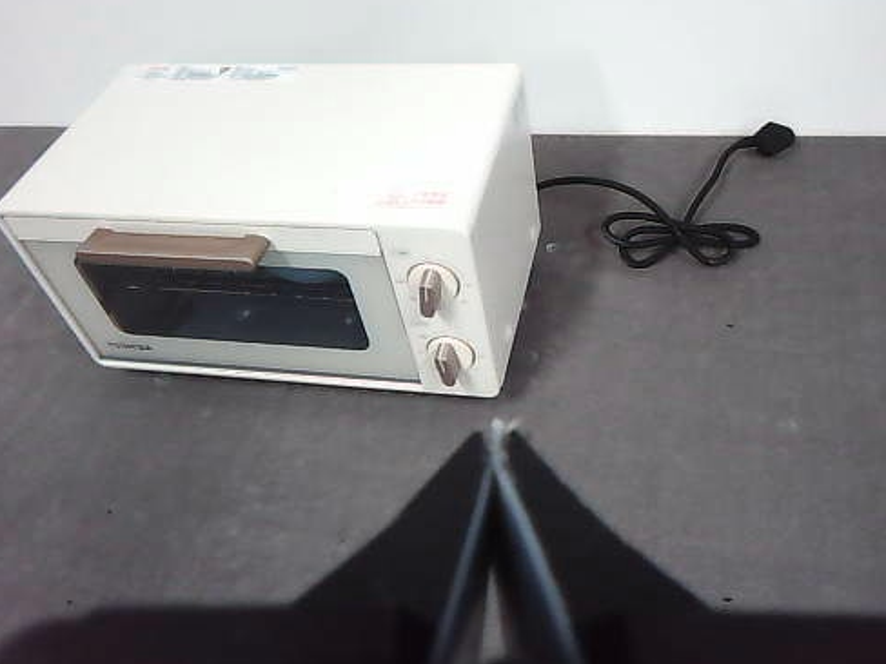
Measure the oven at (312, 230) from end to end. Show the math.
Real size ~ 42.3 cm
Opposite edges: (0, 228), (539, 232)
Size in the image = sqrt((539 - 0)**2 + (232 - 228)**2) = 539 px
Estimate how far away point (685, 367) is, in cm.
68.8
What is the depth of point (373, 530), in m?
0.603
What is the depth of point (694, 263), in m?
0.774
